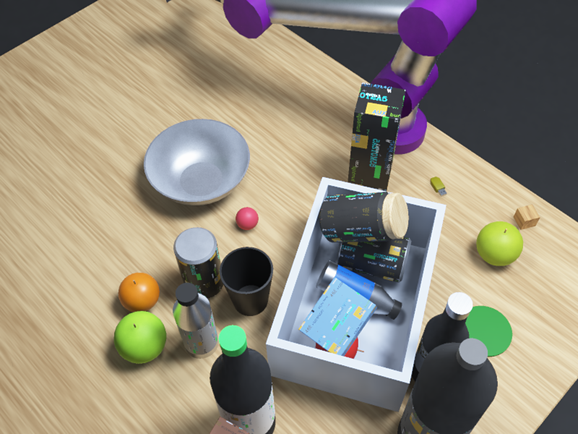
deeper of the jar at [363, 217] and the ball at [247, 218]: the ball
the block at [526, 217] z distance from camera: 45.1 inches
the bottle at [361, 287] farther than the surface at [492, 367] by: 10.5 inches
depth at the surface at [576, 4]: 96.1 inches
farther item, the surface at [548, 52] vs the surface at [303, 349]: the surface at [548, 52]
